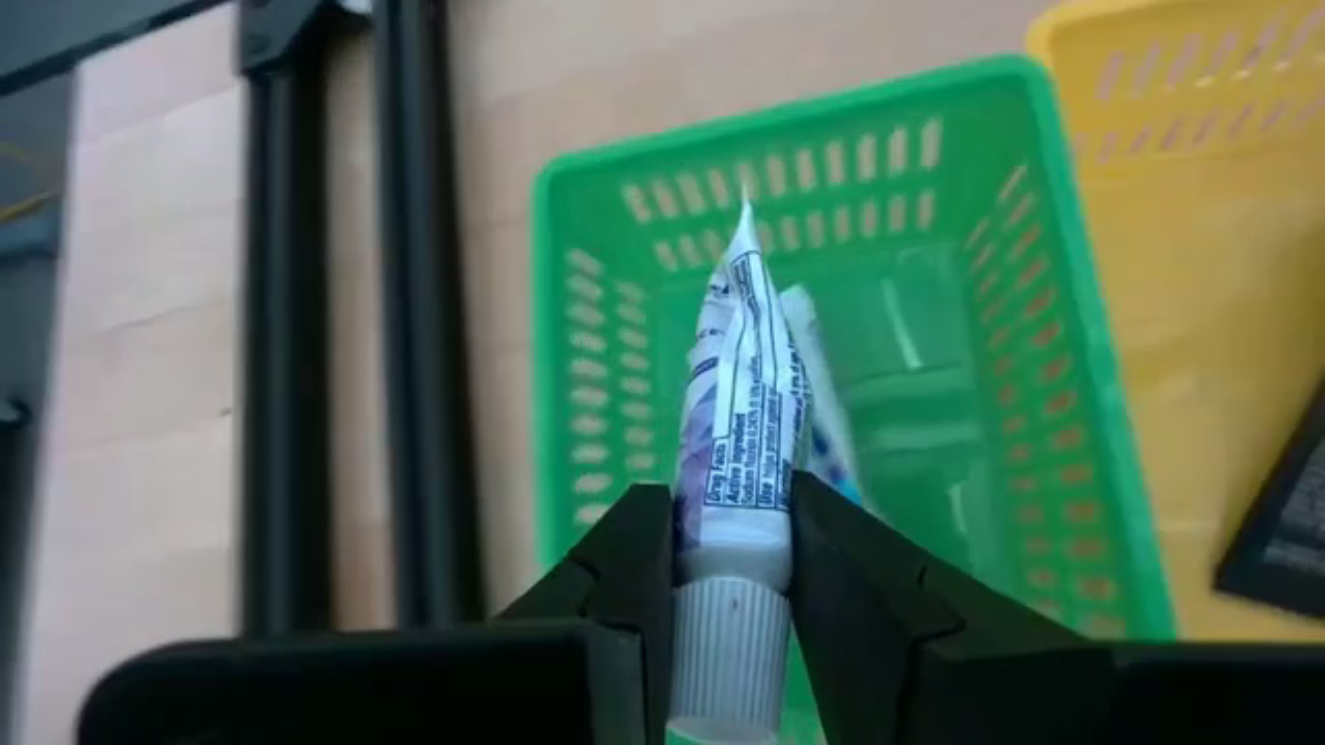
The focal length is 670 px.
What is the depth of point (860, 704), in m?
0.072
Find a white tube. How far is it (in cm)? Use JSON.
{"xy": [748, 392], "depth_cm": 10.4}
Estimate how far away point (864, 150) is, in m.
0.157
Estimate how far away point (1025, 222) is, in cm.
14.5
